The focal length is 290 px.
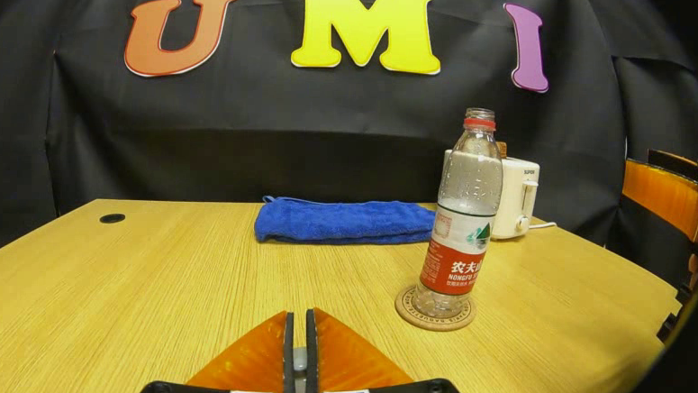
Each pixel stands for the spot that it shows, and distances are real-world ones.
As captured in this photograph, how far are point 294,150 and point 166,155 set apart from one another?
0.30 m

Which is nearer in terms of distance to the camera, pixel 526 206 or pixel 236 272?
pixel 236 272

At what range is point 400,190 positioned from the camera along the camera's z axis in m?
0.67

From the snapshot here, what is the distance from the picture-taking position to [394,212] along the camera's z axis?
0.53m

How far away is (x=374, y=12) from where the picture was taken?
21.56 inches

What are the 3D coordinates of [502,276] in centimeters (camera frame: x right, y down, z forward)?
(22.0, 12.3, 35.1)

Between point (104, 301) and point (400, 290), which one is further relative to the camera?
point (400, 290)

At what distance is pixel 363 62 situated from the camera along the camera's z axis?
57.7 centimetres

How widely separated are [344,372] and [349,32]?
0.68m

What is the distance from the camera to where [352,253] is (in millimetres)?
415

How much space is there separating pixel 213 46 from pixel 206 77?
0.307ft

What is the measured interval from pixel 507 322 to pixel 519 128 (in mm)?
596

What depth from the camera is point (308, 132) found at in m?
0.59

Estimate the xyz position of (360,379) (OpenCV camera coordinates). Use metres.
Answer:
(0.007, 0.073, 0.083)

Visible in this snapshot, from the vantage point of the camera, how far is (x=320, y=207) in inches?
20.96

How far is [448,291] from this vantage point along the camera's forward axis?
25.3 cm
